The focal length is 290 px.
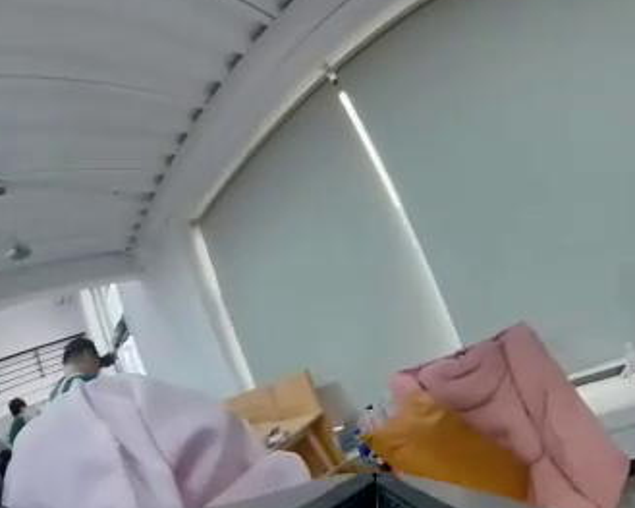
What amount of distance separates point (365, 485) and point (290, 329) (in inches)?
79.97

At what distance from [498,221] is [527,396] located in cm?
79.2

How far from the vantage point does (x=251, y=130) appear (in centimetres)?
205.8

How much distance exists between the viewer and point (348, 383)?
5.777 feet

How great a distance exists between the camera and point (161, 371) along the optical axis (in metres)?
3.217

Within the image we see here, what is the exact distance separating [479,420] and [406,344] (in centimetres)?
65.9

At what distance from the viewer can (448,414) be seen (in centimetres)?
79.5

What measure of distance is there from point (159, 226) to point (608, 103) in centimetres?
335.0

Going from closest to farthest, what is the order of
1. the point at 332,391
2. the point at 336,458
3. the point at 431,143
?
1. the point at 431,143
2. the point at 336,458
3. the point at 332,391

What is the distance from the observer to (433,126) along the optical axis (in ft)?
4.496

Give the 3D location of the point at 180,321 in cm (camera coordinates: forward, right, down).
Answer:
(272.4, -133.5, 59.4)

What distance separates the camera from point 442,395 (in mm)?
979

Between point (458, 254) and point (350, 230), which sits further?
point (350, 230)

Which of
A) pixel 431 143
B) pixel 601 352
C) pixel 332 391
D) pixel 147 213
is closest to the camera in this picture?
pixel 601 352

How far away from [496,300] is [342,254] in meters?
0.912

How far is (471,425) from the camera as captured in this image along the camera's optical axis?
801 millimetres

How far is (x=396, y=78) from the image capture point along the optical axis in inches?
58.63

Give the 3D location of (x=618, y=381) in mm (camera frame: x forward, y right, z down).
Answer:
(791, 1366, 511)

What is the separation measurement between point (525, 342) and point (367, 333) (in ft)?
3.067

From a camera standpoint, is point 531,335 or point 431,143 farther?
point 431,143

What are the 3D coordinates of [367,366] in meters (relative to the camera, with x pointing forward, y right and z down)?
(1.664, 0.294, 0.681)

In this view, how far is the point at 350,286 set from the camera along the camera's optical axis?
5.635 feet

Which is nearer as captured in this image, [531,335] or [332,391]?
[531,335]
